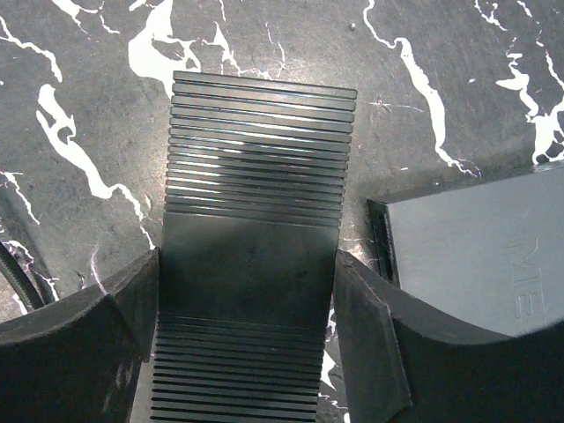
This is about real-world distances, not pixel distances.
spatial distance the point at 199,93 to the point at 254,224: 5.0 cm
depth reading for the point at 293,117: 13.6 cm
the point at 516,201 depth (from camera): 14.7 cm
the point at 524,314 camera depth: 15.2 cm
